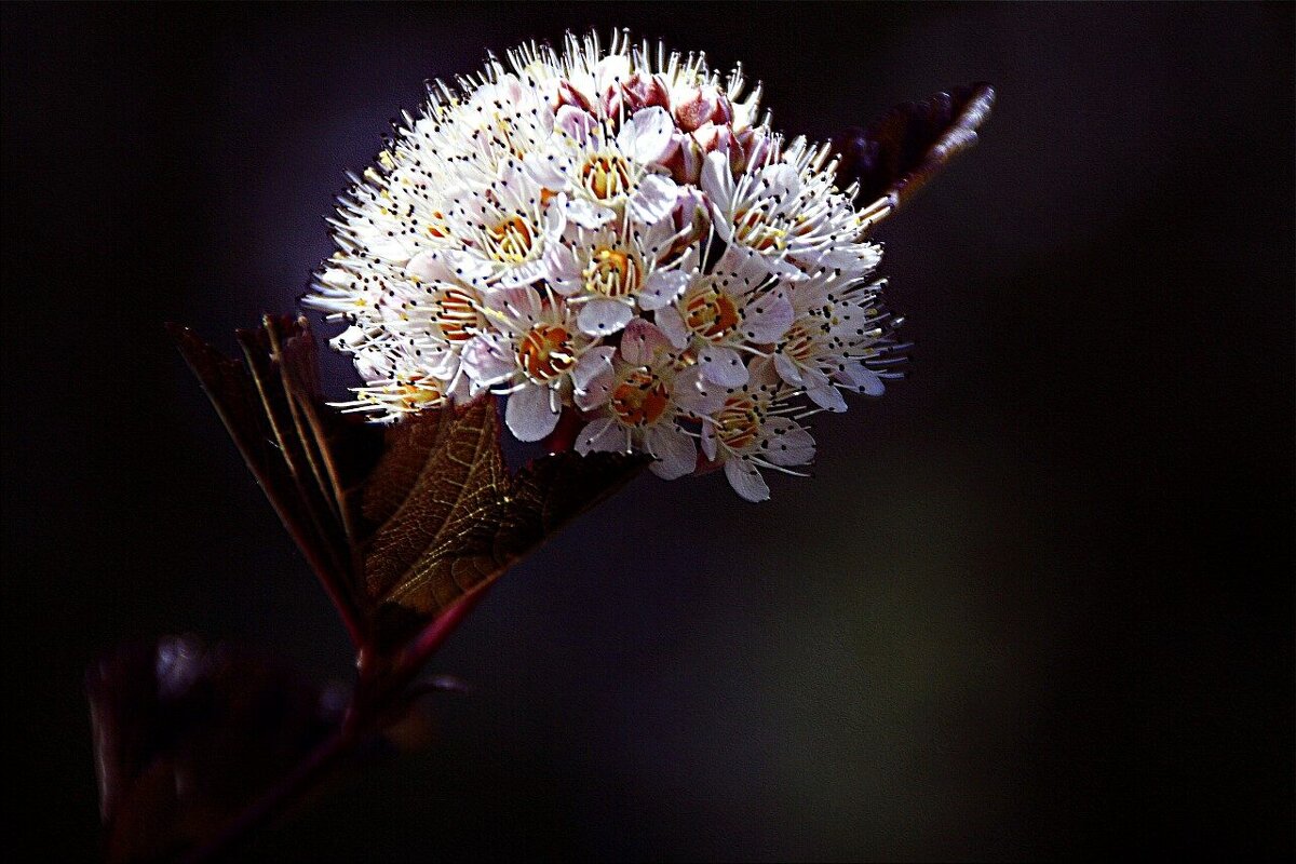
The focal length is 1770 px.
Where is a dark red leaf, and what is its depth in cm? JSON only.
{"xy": [912, 144], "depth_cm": 15.4}
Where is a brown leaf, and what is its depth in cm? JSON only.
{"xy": [389, 483], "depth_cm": 12.5}
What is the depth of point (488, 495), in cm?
12.4
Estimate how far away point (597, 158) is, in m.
0.132
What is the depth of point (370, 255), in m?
0.138
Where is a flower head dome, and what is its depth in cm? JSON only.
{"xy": [610, 261], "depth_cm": 12.8}
